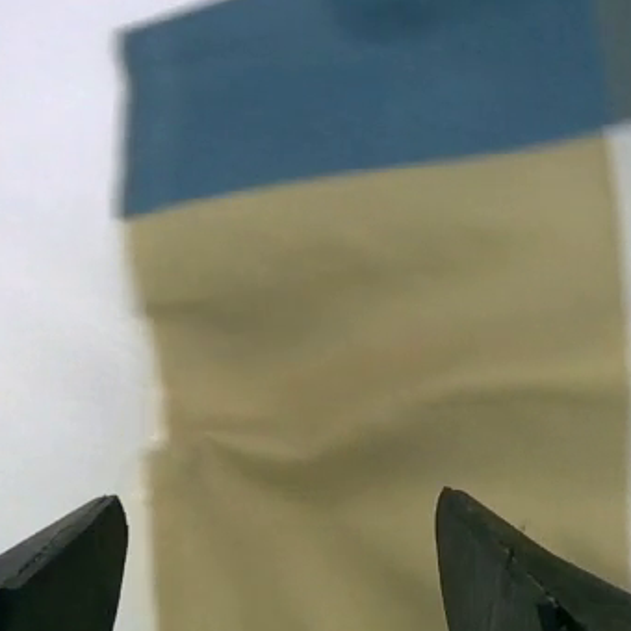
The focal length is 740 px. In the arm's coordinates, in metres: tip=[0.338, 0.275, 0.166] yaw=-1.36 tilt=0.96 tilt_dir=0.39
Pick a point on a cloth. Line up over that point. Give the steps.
Cloth: pixel (527, 234)
Spot straight below the gripper: (381, 482)
Gap right in the picture: about 0.054 m
Gap up in the picture: about 0.085 m
Picture right, in the arm's axes = (cos(yaw), sin(yaw)) = (cos(-1.36), sin(-1.36)) = (0.209, -0.978)
Picture up, in the arm's axes = (-sin(yaw), cos(yaw)) = (0.978, 0.209)
Move = gap right * picture right + gap up * picture up = 0.054 * (0.209, -0.978) + 0.085 * (0.978, 0.209) = (0.094, -0.035) m
Goal = tip + move = (0.338, 0.275) + (0.094, -0.035) = (0.432, 0.240) m
Distance to move = sqrt(0.094^2 + (-0.035)^2) = 0.100 m
Lined up to begin with (within 0.02 m)? 0.100 >= 0.02, so no
